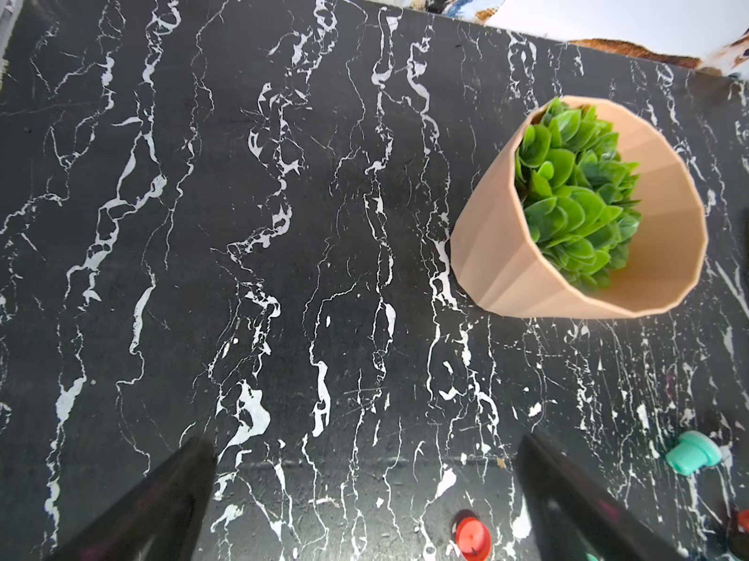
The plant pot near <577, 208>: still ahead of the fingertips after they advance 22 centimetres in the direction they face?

No

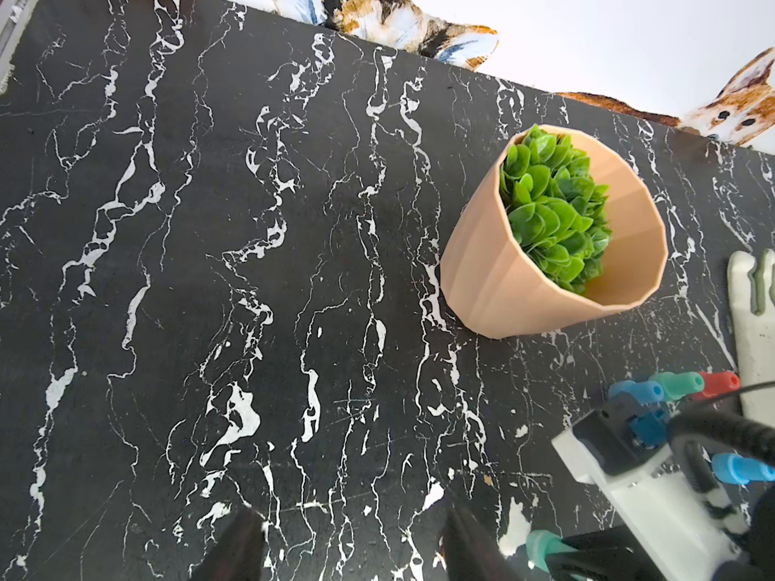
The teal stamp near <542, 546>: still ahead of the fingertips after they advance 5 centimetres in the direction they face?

Yes

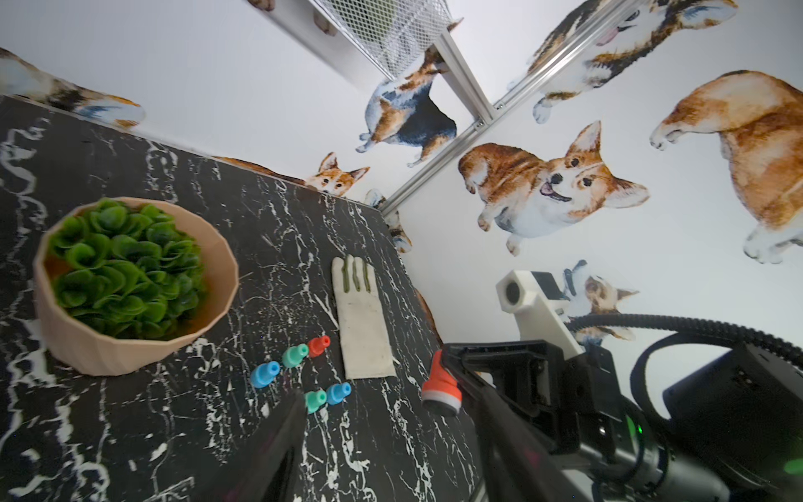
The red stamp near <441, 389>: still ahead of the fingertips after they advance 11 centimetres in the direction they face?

No

